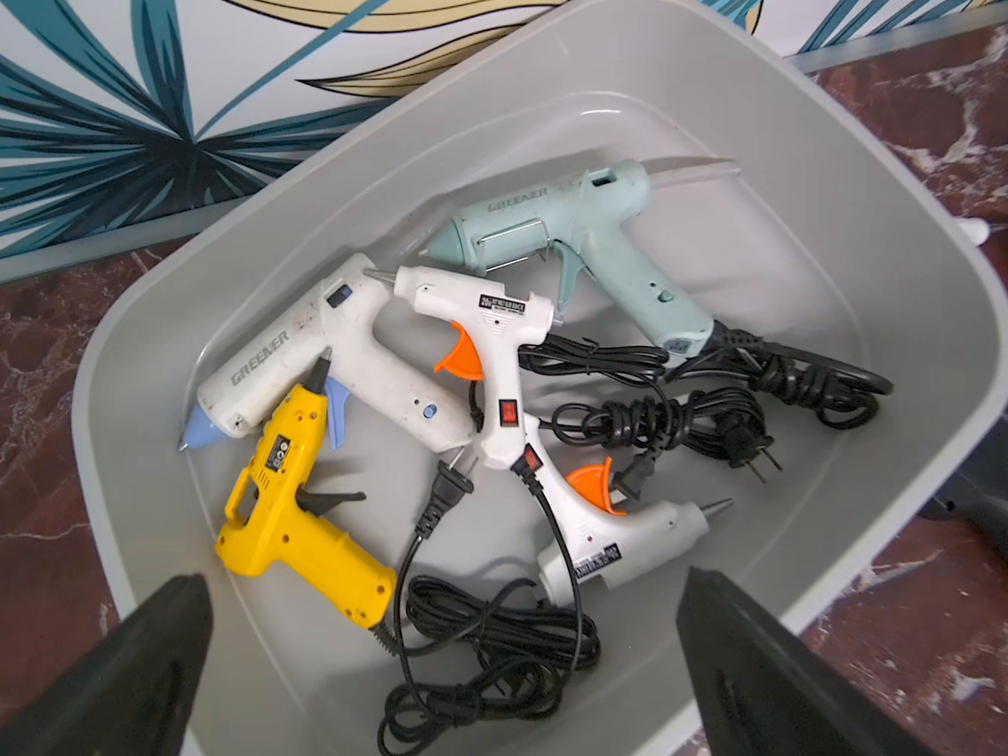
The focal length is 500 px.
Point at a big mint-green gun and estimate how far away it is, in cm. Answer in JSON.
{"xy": [581, 230], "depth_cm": 33.3}
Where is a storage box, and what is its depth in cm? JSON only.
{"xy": [850, 178], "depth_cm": 30.5}
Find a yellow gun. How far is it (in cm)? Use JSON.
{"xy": [289, 509], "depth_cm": 29.8}
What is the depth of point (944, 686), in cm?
28.7
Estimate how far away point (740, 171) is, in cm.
36.6
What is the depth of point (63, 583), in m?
0.325
